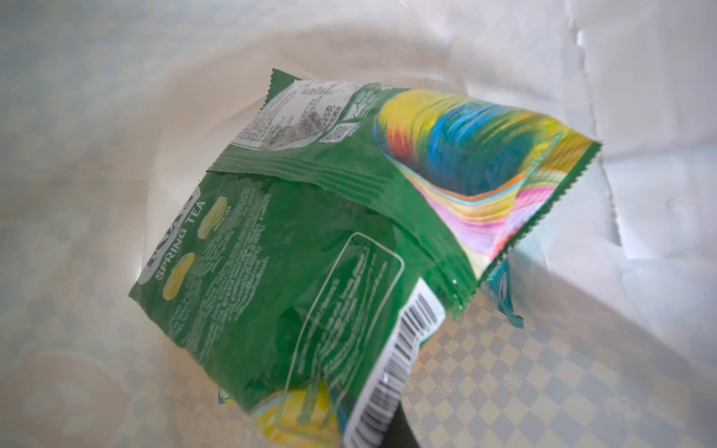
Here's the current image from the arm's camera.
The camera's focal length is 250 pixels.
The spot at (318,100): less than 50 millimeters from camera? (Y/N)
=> N
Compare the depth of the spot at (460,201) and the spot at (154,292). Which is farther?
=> the spot at (154,292)
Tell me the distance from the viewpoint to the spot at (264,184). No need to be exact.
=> 90 millimeters
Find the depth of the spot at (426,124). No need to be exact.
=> 75 millimeters
